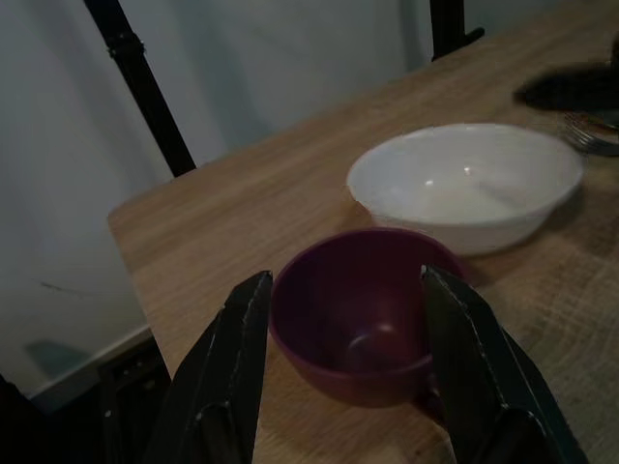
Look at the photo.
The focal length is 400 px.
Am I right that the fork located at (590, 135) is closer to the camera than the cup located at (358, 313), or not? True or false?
False
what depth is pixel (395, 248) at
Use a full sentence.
Pixel (395, 248) lies at roughly 22.9 cm from the camera.
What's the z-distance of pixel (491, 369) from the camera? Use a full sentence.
The distance from the camera to pixel (491, 369) comes out to 7.1 cm.
